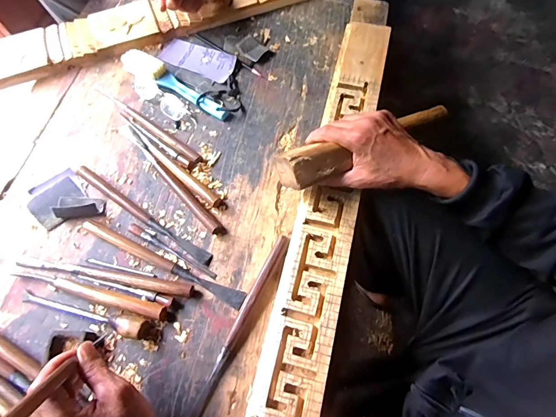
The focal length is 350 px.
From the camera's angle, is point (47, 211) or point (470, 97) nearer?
point (47, 211)

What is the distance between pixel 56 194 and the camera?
546 mm

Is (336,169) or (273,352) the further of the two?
(336,169)

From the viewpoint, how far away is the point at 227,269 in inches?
19.48

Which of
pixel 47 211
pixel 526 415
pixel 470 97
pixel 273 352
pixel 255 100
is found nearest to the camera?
pixel 526 415

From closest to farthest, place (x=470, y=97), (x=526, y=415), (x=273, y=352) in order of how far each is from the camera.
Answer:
(x=526, y=415), (x=273, y=352), (x=470, y=97)

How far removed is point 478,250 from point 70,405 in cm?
50.5

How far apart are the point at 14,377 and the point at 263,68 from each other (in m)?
0.59

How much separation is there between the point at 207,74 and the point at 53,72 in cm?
28.3

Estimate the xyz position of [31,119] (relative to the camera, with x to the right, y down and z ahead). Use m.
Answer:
(-0.434, -0.157, 0.629)

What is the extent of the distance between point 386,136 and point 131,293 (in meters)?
0.40

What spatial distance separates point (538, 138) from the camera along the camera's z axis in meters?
1.11

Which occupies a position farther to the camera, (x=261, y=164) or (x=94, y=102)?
(x=94, y=102)

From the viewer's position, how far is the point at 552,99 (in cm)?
116.6

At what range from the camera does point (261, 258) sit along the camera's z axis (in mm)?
502

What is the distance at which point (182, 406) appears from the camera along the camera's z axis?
43.3cm

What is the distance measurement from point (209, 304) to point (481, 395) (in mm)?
323

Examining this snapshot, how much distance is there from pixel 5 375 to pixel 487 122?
1.33 m

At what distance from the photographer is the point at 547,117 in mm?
1142

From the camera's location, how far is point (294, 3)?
27.70 inches

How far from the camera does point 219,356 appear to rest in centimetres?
44.0

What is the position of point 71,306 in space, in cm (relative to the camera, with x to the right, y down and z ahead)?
(-27.8, 13.3, 48.2)

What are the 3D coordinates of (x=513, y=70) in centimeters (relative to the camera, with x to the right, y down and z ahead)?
(83.4, -48.8, 121.4)
